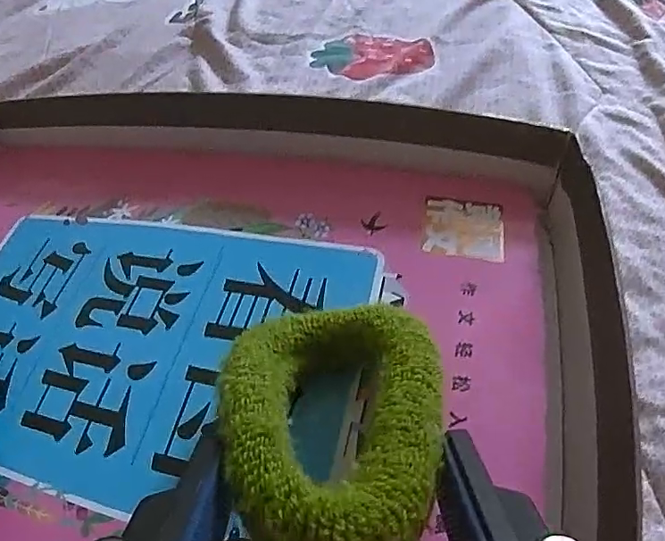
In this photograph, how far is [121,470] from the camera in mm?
145

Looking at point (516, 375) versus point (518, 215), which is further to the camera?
point (518, 215)

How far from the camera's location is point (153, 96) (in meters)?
0.241

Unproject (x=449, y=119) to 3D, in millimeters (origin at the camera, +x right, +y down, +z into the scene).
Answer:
(48, -63, 219)

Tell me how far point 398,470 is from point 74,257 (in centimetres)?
16.4

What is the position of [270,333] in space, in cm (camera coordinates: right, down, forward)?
(-1.7, 1.7, 14.6)

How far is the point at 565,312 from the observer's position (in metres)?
0.173

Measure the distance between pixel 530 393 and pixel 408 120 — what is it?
0.407 feet

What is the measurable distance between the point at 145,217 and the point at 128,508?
124mm

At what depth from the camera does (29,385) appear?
166 millimetres

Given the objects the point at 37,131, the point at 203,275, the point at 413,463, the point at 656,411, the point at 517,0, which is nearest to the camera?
the point at 413,463

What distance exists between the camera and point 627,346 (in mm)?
133

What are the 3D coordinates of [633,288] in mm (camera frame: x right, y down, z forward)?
(116, 6, 189)

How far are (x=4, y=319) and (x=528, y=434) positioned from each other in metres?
0.193

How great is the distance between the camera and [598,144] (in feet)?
0.822

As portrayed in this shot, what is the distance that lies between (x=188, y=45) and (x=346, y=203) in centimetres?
19.0

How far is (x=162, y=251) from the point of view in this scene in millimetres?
206

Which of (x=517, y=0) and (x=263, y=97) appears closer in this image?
(x=263, y=97)

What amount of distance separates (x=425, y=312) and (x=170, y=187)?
12.6 centimetres

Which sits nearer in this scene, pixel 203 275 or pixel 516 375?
pixel 516 375

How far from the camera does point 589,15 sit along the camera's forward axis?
353mm

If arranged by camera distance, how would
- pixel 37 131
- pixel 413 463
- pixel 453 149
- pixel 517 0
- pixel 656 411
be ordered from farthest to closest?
pixel 517 0
pixel 37 131
pixel 453 149
pixel 656 411
pixel 413 463

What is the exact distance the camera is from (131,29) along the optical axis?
351 mm
